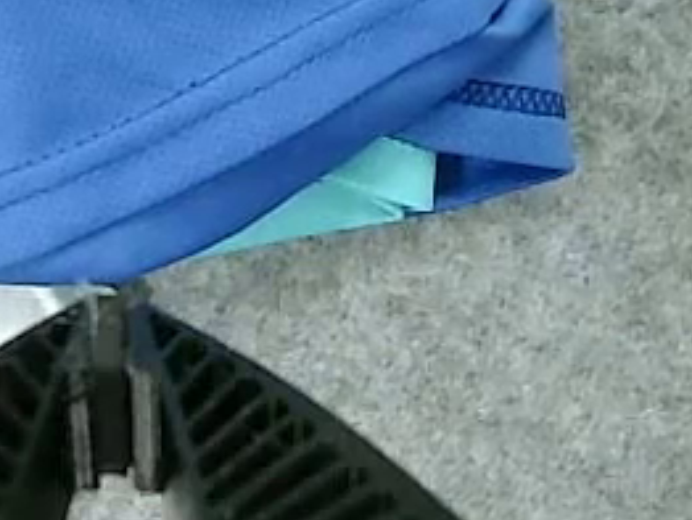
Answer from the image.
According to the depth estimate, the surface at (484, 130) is 24.8cm from the camera.
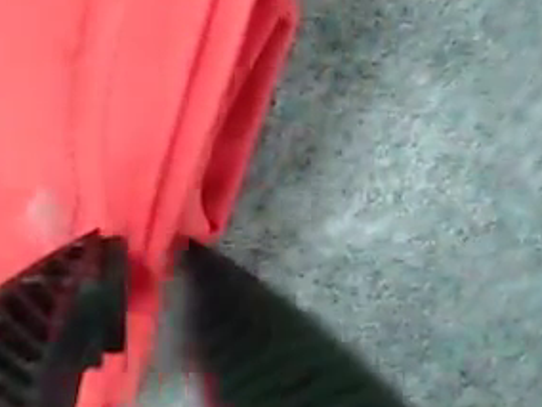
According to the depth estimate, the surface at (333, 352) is 10.9cm from the camera.
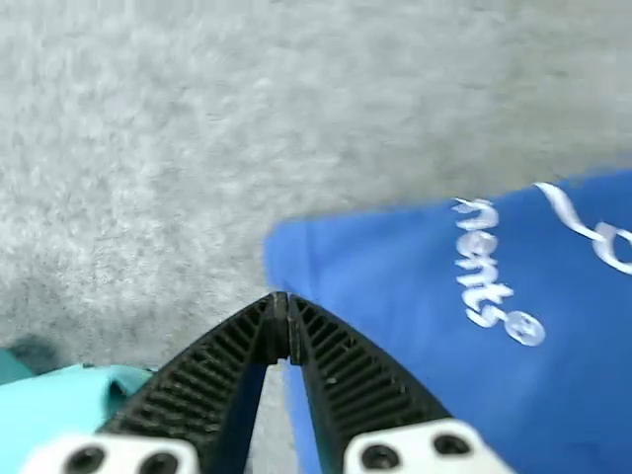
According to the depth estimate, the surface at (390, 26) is 20.9cm from the camera.
